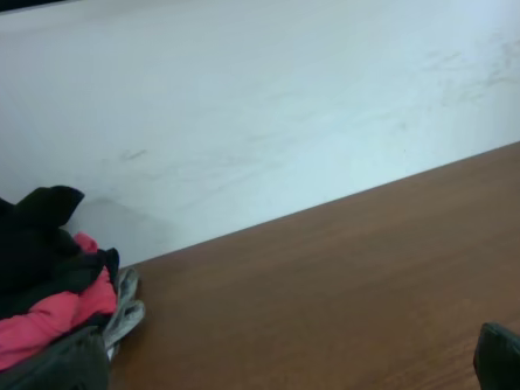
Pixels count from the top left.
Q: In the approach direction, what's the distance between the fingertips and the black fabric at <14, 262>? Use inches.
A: 9.5 inches
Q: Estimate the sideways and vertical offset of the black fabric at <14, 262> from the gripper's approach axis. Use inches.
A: Left: 11.0 inches, down: 5.5 inches
